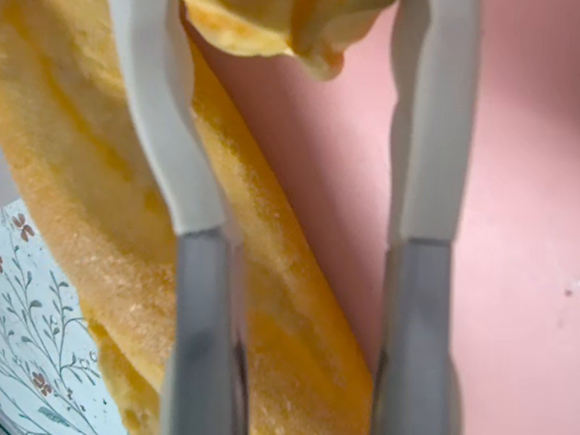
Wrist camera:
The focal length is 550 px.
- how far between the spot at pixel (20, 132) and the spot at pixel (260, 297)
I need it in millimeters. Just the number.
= 72
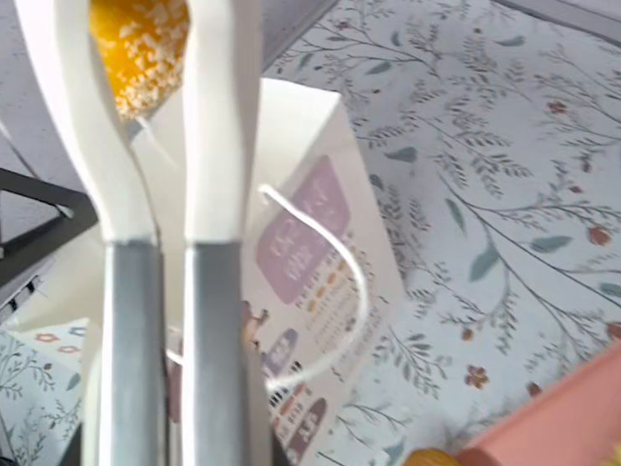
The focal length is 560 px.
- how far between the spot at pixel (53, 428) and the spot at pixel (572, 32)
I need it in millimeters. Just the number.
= 659
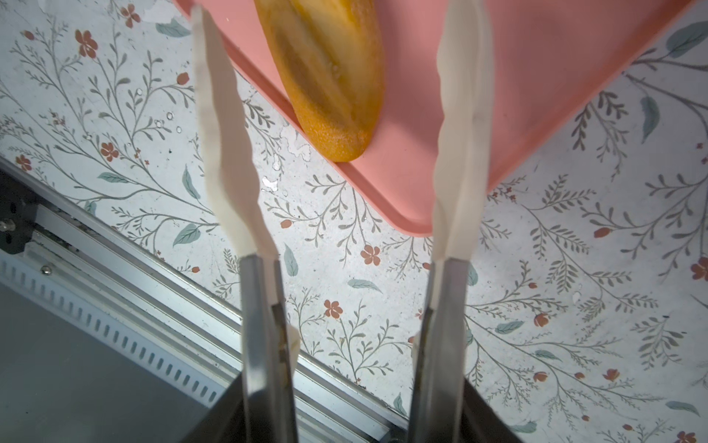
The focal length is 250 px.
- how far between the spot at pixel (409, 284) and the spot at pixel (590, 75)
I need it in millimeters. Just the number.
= 185
